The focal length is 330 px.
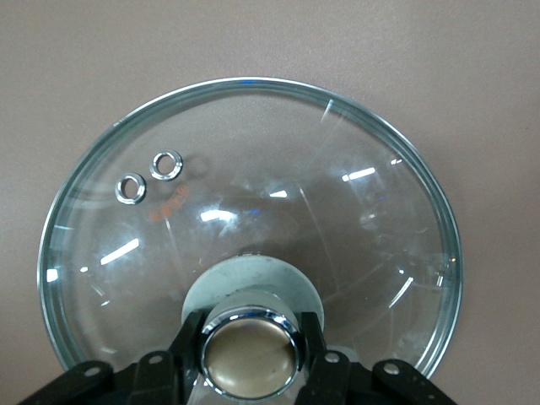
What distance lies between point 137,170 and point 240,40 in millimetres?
92

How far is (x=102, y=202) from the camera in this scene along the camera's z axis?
187mm

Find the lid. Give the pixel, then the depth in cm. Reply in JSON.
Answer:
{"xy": [338, 203], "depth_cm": 18.7}

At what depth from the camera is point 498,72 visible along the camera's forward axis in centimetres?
17.8

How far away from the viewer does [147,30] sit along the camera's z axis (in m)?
0.174

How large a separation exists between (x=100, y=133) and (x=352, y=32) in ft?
0.491

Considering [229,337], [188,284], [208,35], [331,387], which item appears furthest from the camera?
[188,284]

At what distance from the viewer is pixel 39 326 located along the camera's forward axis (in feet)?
0.669

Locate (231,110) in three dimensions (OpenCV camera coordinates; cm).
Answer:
(-2.2, -5.2, 17.8)

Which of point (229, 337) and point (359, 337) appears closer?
point (229, 337)

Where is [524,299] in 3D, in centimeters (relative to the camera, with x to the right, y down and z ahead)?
(15.5, 5.7, 20.0)

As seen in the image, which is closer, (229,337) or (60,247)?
(229,337)

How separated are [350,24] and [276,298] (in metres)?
0.146

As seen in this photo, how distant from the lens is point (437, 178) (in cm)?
18.8

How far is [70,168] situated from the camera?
187mm

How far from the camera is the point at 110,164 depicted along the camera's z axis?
183mm

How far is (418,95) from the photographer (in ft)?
0.590

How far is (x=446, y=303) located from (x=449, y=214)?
0.182 feet
